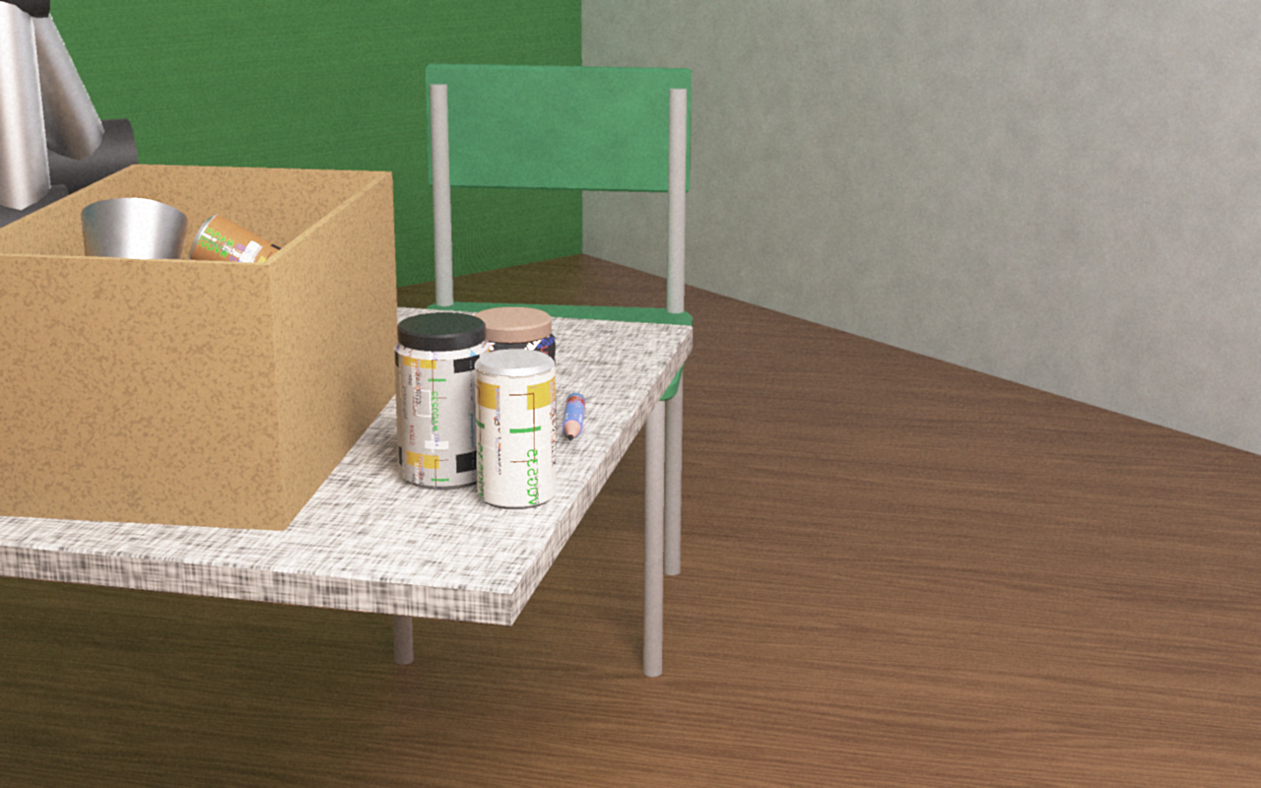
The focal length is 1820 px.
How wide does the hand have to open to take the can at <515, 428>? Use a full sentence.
The estimated width of the can at <515, 428> is 6 cm.
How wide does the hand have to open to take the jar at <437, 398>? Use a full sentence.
The estimated width of the jar at <437, 398> is 7 cm.
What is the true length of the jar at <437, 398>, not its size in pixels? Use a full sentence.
The actual length of the jar at <437, 398> is close to 15 cm.
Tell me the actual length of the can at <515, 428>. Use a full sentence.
The true length of the can at <515, 428>, not its pixel size, is 13 cm.
